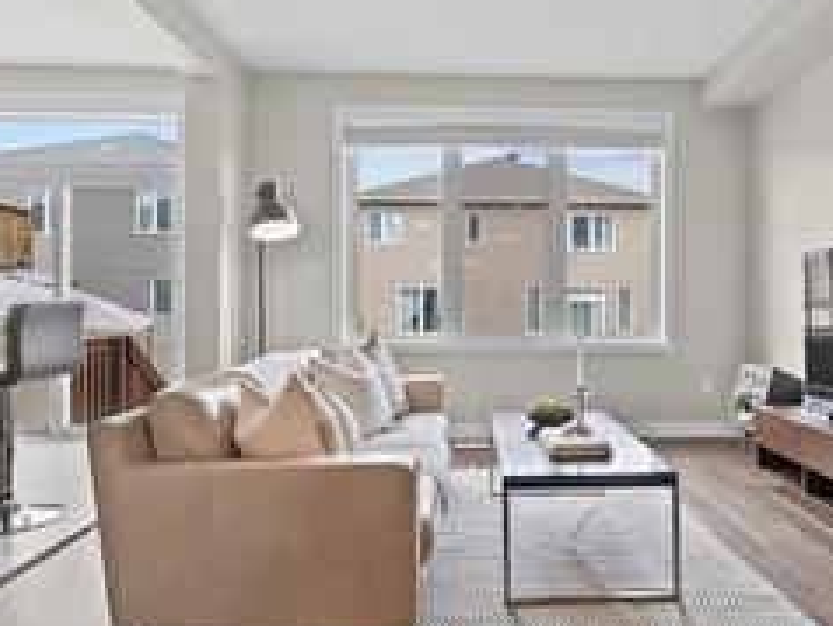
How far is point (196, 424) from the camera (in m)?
2.166
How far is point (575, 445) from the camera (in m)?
2.927
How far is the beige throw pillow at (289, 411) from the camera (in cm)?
221.7
